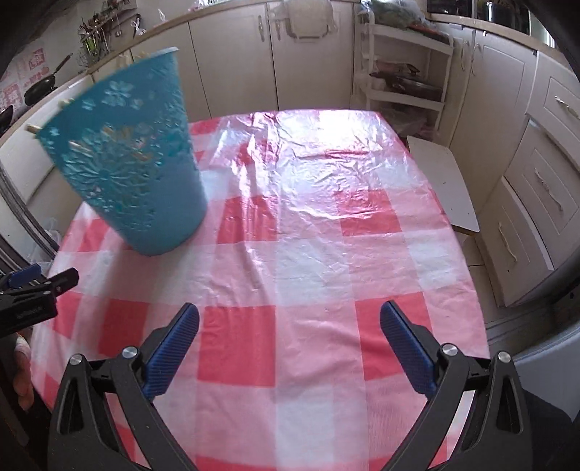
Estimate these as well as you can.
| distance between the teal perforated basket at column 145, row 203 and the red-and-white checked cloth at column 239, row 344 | 12.2 centimeters |
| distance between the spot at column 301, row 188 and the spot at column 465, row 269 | 17.5 centimeters |
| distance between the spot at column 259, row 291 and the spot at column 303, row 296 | 3.2 centimeters |
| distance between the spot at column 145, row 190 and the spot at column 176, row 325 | 10.2 centimeters |
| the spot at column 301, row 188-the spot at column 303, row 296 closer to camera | The spot at column 303, row 296 |
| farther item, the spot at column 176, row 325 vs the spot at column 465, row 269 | The spot at column 465, row 269 |
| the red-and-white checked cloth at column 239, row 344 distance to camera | 13.5 centimeters |
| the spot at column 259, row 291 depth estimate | 15.9 centimeters |
